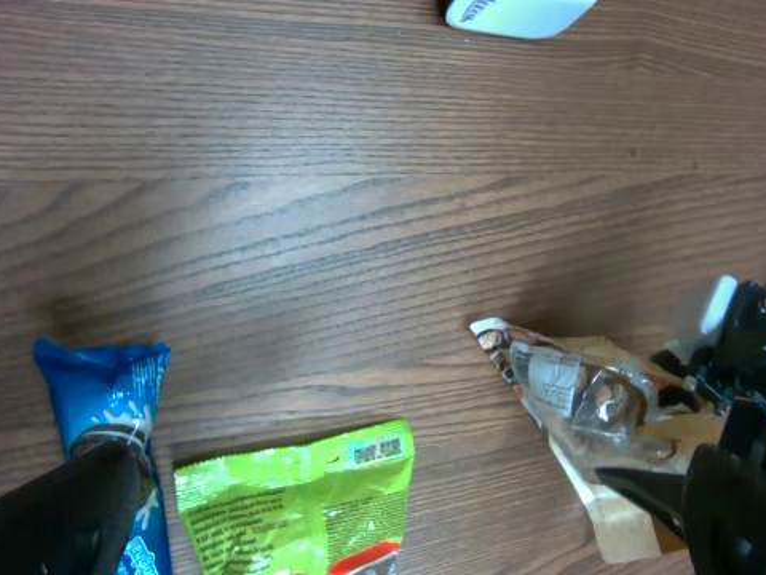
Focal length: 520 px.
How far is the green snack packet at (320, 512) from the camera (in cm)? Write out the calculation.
Actual span ≈ 13.3 cm
Endpoints: (191, 539), (408, 494)
Apparent span = √((408 − 191)² + (539 − 494)²) = 222 px
Depth = focal length × actual span ÷ apparent span = 520 × 13.3 ÷ 222 = 31.2 cm
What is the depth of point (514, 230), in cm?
36.5
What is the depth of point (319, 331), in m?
0.318
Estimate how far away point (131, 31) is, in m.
0.271
